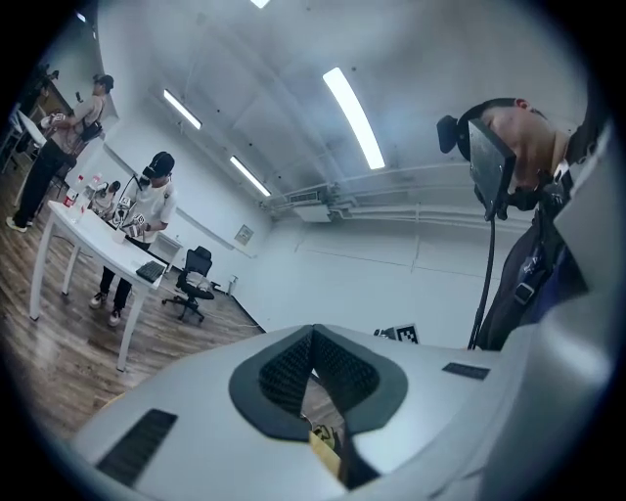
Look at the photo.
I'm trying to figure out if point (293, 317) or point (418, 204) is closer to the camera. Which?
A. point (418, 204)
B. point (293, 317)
A. point (418, 204)

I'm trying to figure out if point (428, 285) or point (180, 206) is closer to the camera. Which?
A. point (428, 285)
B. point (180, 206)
A. point (428, 285)

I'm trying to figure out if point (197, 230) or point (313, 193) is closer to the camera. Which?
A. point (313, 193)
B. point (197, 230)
A. point (313, 193)

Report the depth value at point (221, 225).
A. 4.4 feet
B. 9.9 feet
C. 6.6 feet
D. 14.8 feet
D. 14.8 feet

